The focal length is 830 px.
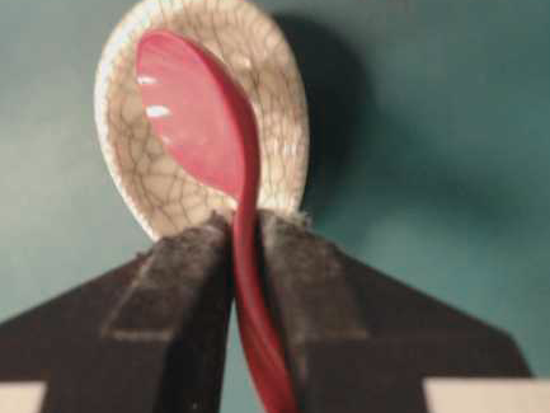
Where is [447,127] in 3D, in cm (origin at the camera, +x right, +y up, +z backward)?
(5.0, 2.3, -24.1)

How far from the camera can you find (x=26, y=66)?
0.928ft

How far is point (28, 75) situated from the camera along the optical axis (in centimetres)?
28.2

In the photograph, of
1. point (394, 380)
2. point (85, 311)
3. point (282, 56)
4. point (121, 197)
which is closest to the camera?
point (394, 380)

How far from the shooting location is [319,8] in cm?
25.3

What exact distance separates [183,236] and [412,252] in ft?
0.384

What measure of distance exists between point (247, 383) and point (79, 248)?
72mm

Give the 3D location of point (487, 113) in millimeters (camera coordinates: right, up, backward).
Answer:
(61, 27, -238)

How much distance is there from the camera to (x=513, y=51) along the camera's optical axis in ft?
0.774

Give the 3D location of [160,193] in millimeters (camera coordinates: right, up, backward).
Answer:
(-35, 4, -249)

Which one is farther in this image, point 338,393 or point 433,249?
point 433,249

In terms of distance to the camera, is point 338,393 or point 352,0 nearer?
point 338,393

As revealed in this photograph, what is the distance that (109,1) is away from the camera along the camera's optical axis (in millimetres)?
274

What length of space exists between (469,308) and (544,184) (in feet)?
0.482

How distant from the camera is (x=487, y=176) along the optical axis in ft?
0.777

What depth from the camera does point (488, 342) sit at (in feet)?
0.284

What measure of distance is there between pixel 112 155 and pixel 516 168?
117mm

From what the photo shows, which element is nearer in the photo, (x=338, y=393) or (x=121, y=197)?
(x=338, y=393)

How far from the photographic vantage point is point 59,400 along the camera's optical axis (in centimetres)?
8.5

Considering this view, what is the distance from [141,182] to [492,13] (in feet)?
0.373

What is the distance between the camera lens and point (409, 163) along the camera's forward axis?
243 millimetres

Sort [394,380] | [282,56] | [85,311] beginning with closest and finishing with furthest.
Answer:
[394,380] < [85,311] < [282,56]

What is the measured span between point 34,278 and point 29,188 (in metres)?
0.031
